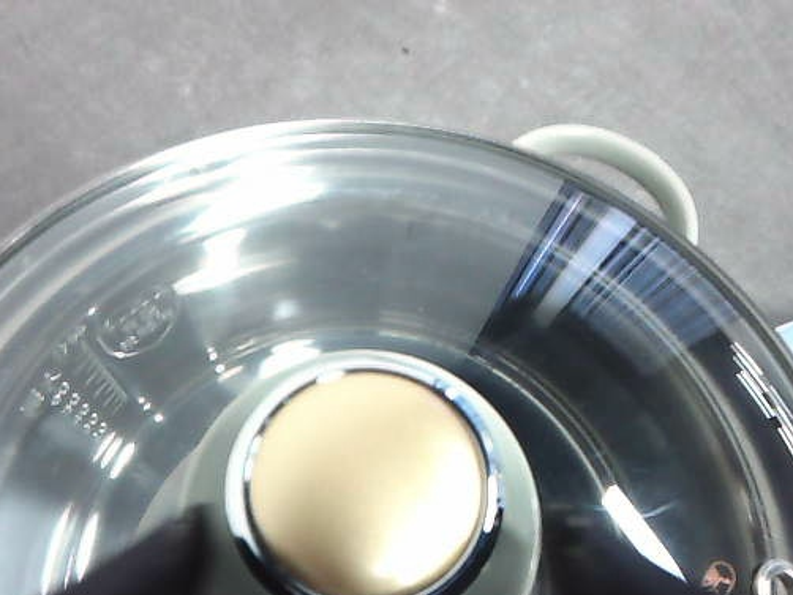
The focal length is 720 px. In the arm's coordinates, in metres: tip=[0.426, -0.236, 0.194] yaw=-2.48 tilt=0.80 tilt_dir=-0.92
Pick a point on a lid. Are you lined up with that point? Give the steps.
Lid: pixel (142, 340)
Spot straight below the gripper: (377, 524)
Gap right in the picture ≈ -0.070 m
Gap up in the picture ≈ 0.071 m
Picture right, in the arm's axes = (cos(yaw), sin(yaw)) = (cos(-2.48), sin(-2.48)) = (-0.789, -0.614)
Picture up, in the arm's axes = (-sin(yaw), cos(yaw)) = (0.614, -0.789)
Move = gap right · picture right + gap up · picture up = -0.070 · (-0.789, -0.614) + 0.071 · (0.614, -0.789) = (0.099, -0.013) m
Goal = tip + move = (0.426, -0.236) + (0.099, -0.013) = (0.525, -0.249) m
Length of the move = √(0.099² + (-0.013)²) = 0.100 m
Lined up (within 0.02 m)? 0.100 ≥ 0.02, so no
